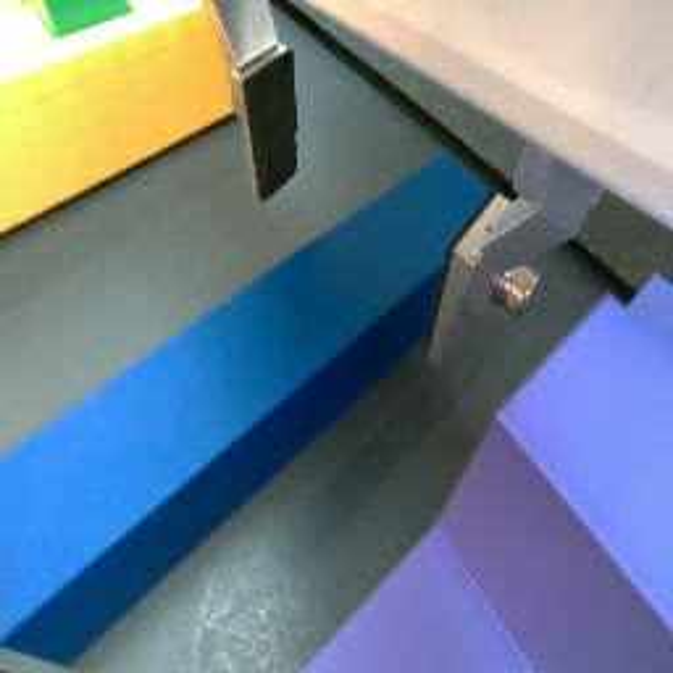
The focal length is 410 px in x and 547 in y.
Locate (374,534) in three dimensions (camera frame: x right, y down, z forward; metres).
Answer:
(0.016, 0.053, 0.146)

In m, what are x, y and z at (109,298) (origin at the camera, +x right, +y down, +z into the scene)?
(-0.102, -0.013, 0.189)

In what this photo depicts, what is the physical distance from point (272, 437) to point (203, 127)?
172 mm

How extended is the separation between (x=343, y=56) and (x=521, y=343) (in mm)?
207

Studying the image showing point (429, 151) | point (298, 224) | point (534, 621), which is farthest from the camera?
point (429, 151)

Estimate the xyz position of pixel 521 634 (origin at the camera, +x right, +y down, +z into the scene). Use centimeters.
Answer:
(3.3, 3.9, 7.0)

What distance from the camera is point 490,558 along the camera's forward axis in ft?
0.230

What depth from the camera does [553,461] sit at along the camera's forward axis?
53mm

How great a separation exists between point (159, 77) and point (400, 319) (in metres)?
0.162

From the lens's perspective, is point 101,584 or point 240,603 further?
point 240,603

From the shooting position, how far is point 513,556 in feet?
0.211

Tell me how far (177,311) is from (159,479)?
8.5 cm

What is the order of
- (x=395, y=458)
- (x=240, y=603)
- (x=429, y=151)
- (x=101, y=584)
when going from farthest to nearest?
(x=429, y=151), (x=395, y=458), (x=240, y=603), (x=101, y=584)

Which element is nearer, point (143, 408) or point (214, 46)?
point (143, 408)

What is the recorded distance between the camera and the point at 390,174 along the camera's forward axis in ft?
0.791

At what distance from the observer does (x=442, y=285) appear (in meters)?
0.126

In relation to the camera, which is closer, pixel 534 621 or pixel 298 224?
pixel 534 621

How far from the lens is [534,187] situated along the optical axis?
9.4 centimetres

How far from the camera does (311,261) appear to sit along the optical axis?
15.5cm

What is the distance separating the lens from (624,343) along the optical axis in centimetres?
6.2

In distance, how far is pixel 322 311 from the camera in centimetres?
14.4

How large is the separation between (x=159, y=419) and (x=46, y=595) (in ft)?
0.136

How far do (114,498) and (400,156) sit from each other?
207mm
